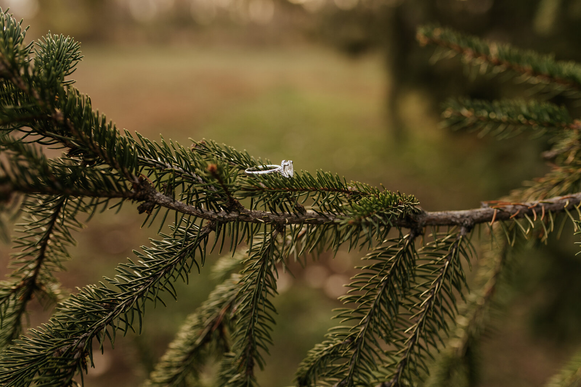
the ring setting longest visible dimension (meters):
0.024
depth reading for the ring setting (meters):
0.194
